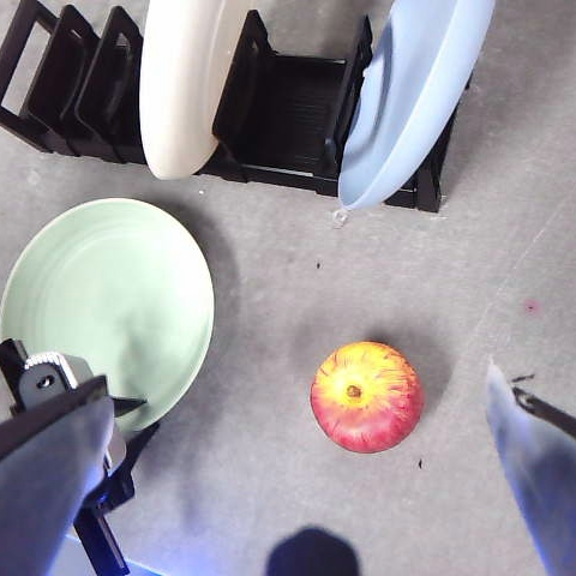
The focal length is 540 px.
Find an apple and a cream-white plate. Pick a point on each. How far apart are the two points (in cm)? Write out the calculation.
Apple: pixel (367, 397), depth ≈ 33.3 cm
Cream-white plate: pixel (181, 84), depth ≈ 31.8 cm
Difference across the image ≈ 21.8 cm
Depth difference = 33.3 - 31.8 = 1.5 cm
Total distance = sqrt(difference across the image^2 + depth difference^2) = sqrt(21.8^2 + 1.5^2) = 21.9 cm
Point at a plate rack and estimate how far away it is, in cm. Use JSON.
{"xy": [285, 114], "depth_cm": 46.7}
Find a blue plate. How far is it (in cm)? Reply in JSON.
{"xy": [415, 97], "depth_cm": 27.5}
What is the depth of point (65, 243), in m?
0.484
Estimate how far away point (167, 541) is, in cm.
41.1
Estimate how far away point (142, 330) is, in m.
0.459
